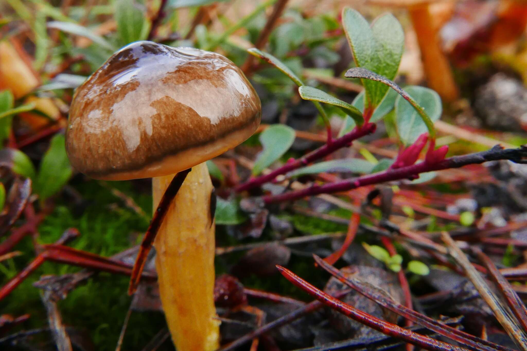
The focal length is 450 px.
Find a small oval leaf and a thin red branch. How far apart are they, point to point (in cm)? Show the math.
Small oval leaf: at (335, 167), depth ≈ 9.6 cm
Thin red branch: at (309, 156), depth ≈ 9.6 cm
Offset across the image ≈ 0.6 cm
Depth offset = 9.6 − 9.6 = 0.0 cm
Distance = √(offset across the image² + depth offset²) = √(0.6² + 0.0²) = 0.6 cm
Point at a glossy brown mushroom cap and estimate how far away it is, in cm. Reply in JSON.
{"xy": [159, 112], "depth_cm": 6.8}
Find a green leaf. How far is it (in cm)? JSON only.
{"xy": [375, 48], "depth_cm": 8.1}
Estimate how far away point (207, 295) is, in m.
0.09
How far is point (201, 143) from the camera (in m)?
0.07
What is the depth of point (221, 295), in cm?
9.4
